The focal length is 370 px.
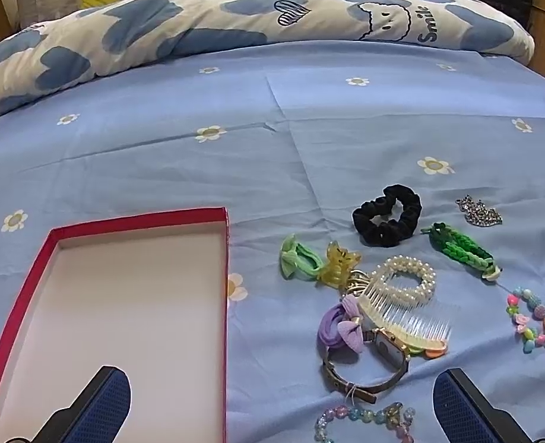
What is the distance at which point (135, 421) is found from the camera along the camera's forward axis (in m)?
0.226

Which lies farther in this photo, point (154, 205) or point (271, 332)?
point (154, 205)

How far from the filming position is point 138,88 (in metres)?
0.736

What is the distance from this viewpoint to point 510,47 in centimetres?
95.3

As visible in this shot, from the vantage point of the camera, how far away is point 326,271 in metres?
0.324

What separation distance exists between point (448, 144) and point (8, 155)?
31.28 inches

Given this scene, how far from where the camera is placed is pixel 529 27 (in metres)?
1.653

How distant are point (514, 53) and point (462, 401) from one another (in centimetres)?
134.7

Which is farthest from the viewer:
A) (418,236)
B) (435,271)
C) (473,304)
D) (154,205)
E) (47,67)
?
(47,67)

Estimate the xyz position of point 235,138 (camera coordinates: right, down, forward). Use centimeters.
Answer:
(-5.4, -12.4, 53.6)

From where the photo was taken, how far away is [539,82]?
80.6 cm

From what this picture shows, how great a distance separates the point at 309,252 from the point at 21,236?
371mm

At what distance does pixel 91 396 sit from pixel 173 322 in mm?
224

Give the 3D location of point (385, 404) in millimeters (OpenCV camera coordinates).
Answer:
(82, 130, 231)

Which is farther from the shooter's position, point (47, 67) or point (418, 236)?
point (47, 67)

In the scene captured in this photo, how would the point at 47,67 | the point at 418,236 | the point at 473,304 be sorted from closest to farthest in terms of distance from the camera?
the point at 473,304, the point at 418,236, the point at 47,67

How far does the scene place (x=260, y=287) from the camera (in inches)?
12.90

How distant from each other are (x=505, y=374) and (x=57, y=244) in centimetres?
47.5

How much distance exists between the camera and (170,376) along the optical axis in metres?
0.259

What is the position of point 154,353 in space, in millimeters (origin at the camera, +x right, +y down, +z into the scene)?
(-98, 106, 276)

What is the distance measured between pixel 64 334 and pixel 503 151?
653mm

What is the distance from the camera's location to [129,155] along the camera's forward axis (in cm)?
52.3

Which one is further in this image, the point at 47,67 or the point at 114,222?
the point at 47,67
